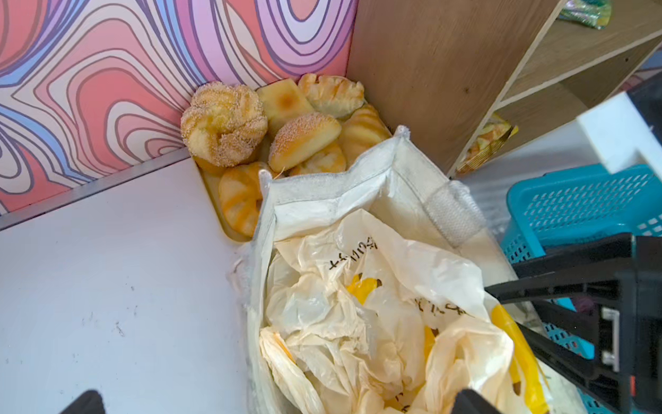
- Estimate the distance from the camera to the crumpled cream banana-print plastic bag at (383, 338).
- 10.2 inches from the camera.
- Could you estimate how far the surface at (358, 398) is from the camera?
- Approximately 9.5 inches.
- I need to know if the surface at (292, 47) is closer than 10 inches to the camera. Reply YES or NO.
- NO
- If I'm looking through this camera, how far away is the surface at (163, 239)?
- I'd estimate 19.1 inches.
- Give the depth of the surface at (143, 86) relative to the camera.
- Somewhere near 18.5 inches.
